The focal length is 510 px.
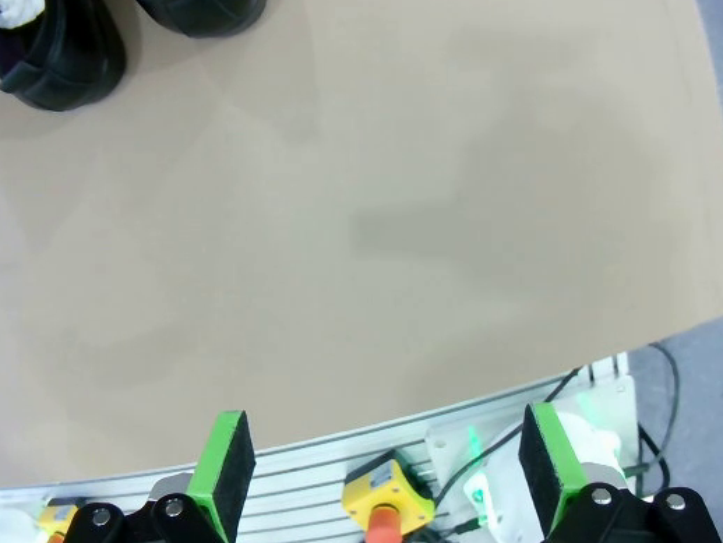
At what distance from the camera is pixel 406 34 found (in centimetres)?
29.8

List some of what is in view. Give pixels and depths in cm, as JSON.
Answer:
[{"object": "desk", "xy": [353, 208], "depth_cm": 33.4}]

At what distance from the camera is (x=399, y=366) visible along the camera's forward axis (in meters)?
0.368

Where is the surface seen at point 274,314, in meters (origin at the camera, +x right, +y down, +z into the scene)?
(-0.062, 0.031, 0.360)

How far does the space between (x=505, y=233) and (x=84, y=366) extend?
0.354m

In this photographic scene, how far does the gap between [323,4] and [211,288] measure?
20.9cm

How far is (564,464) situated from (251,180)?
0.916 feet

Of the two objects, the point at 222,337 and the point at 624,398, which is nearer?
the point at 222,337

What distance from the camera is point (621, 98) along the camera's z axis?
300 mm

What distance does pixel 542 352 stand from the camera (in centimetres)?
35.9

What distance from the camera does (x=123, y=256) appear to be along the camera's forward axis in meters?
0.352

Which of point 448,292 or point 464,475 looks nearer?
point 448,292

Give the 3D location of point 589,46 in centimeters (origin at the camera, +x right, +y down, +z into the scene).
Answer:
(15.0, -15.0, 29.1)

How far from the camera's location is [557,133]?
0.311m

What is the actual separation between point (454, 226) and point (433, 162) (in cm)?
4.5

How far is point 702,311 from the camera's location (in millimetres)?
343

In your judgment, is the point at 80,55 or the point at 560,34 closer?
the point at 80,55

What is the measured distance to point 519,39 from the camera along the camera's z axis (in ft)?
0.963
